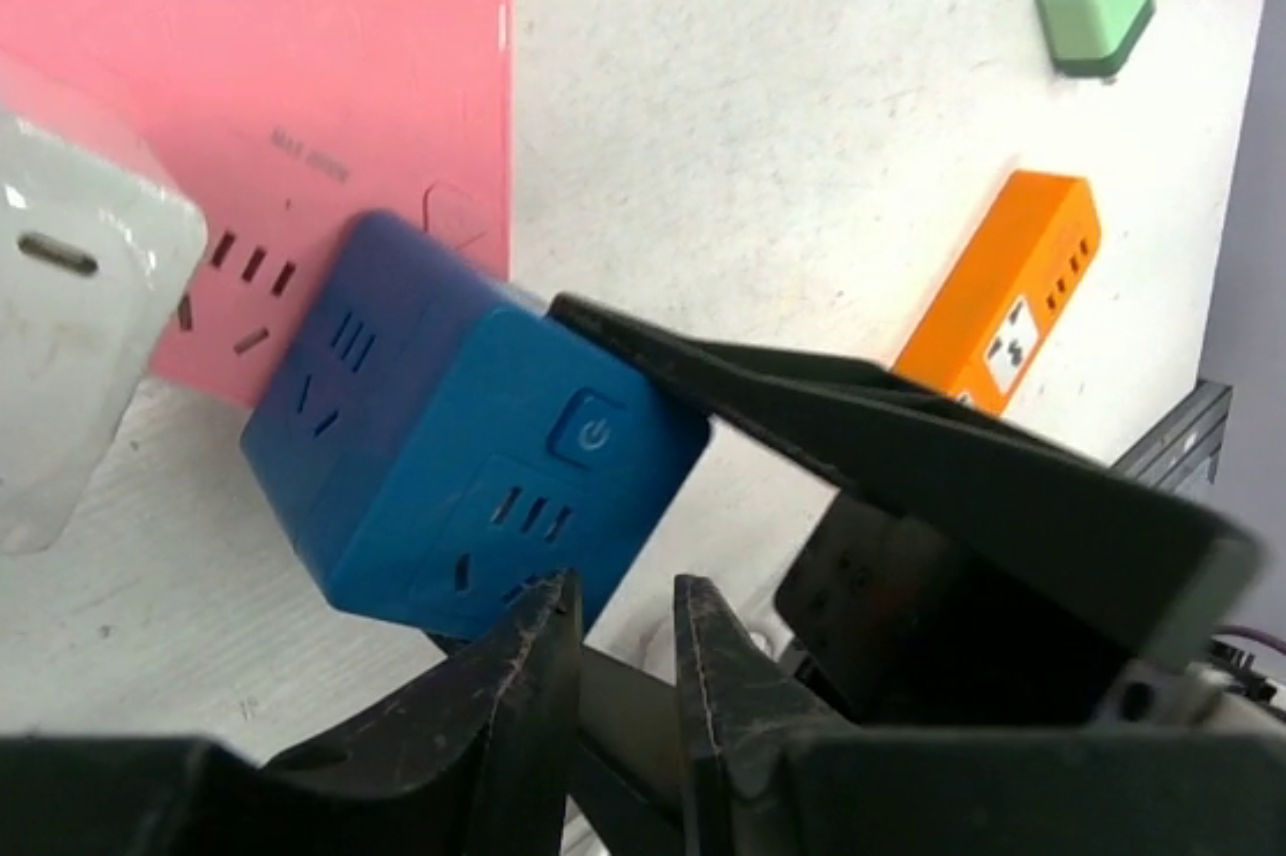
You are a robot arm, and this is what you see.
If the arm drove the camera straight at either of the pink power strip or the small green adapter at (1095, 1) at the same speed, which would leave more time to stop before impact?
=> the small green adapter
Does hugging the right side of the frame give more or less clearance from the pink power strip than hugging the left side?
=> more
If the true camera distance of the white charger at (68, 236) were mistakenly recorded as the distance of the pink power strip, would the recorded value for the pink power strip be too low or too high?
=> too low
Putting the white charger into the spot the small green adapter at (1095, 1) currently occupies means moving it which way in the image, left or right?
=> right
Is it wrong to say that the white charger sits left of the blue plug adapter at (449, 451) from the camera's point of view?
=> no
If the pink power strip were pushed sideways until it fit snugly against the small green adapter at (1095, 1), which way would it travel in the photo, right or left?
=> right
